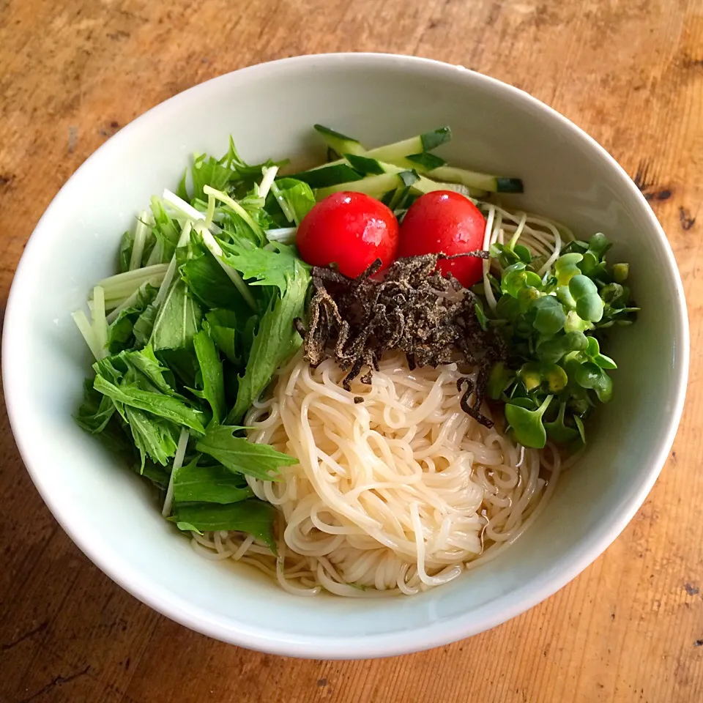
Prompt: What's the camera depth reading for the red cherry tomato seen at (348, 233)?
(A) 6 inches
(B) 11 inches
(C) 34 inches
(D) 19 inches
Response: B

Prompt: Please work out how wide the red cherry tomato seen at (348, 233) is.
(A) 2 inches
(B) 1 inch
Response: B

